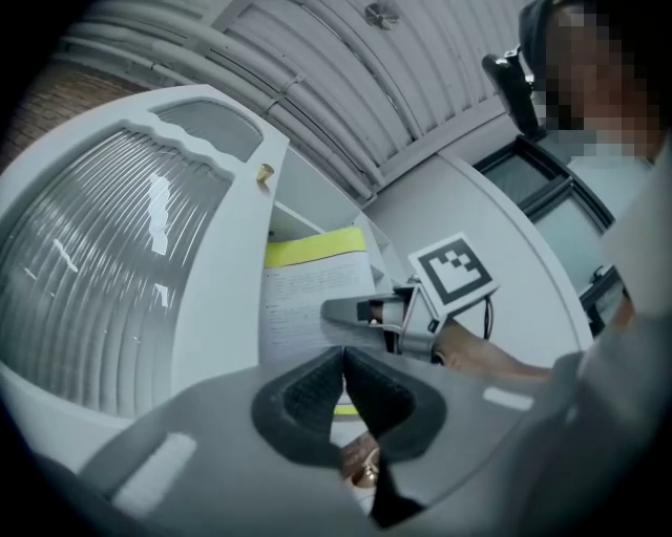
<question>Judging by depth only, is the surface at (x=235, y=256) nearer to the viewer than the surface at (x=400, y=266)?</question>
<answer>Yes</answer>
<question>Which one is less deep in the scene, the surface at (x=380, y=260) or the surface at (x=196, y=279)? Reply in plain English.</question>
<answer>Depth-wise, of the surface at (x=380, y=260) and the surface at (x=196, y=279), the nearer is the surface at (x=196, y=279).</answer>
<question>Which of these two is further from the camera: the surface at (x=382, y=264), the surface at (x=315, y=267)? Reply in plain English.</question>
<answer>Measured from the camera, the farther of the surface at (x=382, y=264) and the surface at (x=315, y=267) is the surface at (x=382, y=264).</answer>
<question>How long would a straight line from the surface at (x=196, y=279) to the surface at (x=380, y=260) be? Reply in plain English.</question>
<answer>A string stretched from the surface at (x=196, y=279) to the surface at (x=380, y=260) would measure 0.529m.</answer>
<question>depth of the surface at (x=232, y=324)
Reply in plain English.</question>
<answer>From the viewpoint of this photo, the surface at (x=232, y=324) is 0.103m away.</answer>
